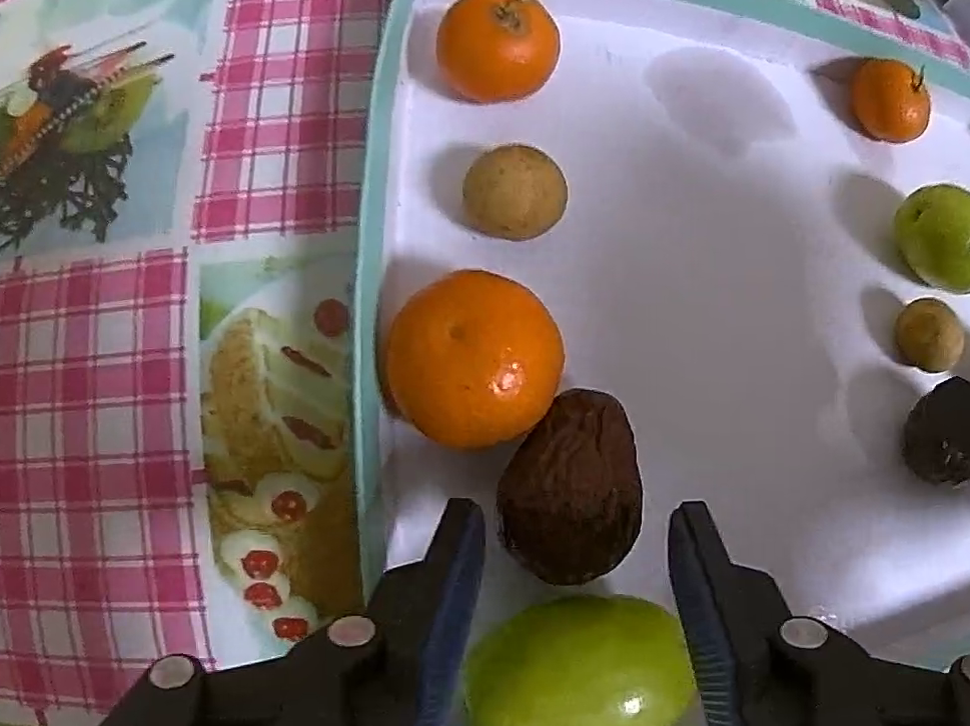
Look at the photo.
Query: Zoomed in at the bottom of this image and scrolling up, which of the small orange seen at (472, 351) or the green oval fruit seen at (579, 681) comes into view first?
1: the green oval fruit 2: the small orange
Result: 1
Query: If this photo were printed on thin paper, held up to a light and viewed from the back, on which side would the white tray seen at (718, 275) be: left or right?
1: right 2: left
Result: 2
Query: Which half of the picture would contain the part of the white tray seen at (718, 275), left or right, after a flip that keeps the left and right edges where they are?
1: right 2: left
Result: 1
